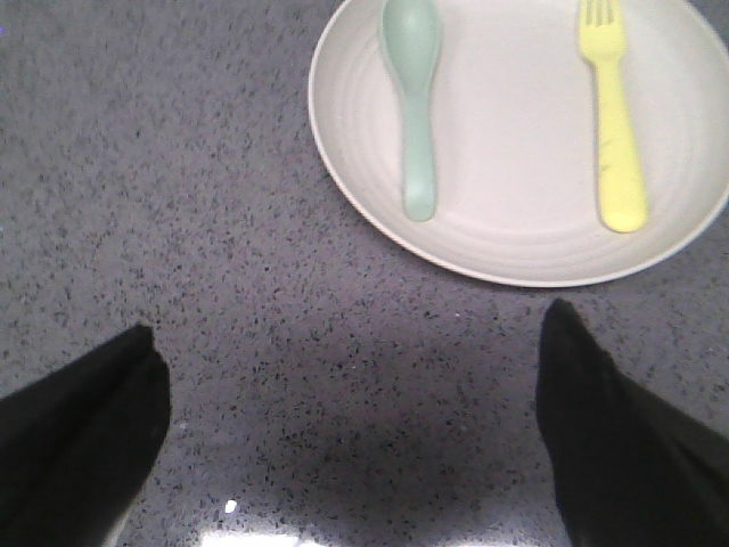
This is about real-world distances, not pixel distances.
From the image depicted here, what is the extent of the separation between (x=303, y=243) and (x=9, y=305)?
152mm

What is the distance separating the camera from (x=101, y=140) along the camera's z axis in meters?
0.33

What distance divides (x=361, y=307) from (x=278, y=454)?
7.8 centimetres

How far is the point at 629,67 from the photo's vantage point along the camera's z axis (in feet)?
1.06

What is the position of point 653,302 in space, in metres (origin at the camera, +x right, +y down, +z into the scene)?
(0.141, 0.027, 0.276)

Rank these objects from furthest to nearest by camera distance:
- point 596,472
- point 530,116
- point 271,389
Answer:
point 530,116 → point 271,389 → point 596,472

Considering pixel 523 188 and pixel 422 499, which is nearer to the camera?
pixel 422 499

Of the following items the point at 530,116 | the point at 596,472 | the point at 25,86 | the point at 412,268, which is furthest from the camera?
the point at 25,86

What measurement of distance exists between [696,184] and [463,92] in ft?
0.43

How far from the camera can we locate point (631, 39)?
0.33m

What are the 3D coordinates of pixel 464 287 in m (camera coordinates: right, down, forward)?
(0.050, 0.020, 0.283)

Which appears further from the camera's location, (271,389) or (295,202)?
(295,202)

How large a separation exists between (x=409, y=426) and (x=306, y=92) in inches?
7.83

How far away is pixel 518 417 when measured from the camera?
25.6 cm

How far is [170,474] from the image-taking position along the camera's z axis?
0.830ft

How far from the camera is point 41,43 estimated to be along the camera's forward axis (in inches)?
14.07

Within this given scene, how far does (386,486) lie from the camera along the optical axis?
247mm

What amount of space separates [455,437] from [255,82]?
23.0 cm

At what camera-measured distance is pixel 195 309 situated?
28.3cm

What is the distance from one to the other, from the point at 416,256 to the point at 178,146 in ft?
0.50

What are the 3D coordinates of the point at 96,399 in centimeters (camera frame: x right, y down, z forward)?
(-3.8, 2.1, 8.0)

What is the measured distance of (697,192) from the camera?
0.28 metres
